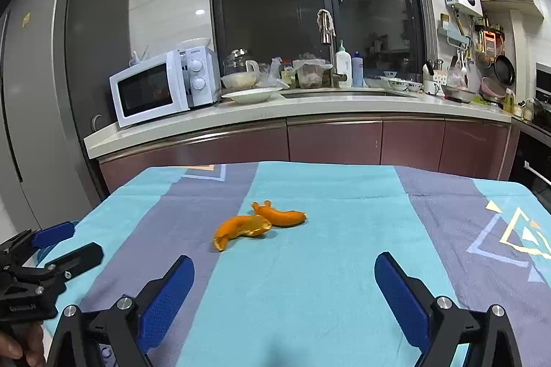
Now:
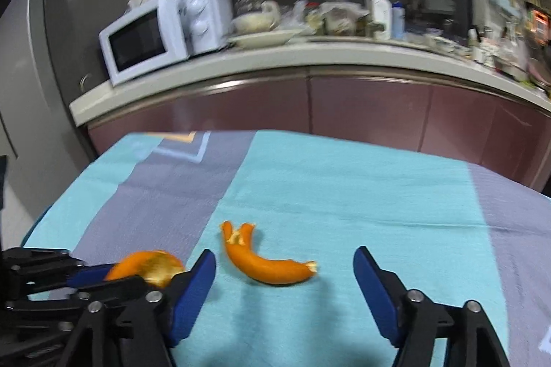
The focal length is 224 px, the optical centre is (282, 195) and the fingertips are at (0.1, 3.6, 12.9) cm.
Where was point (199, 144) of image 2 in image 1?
[219, 171]
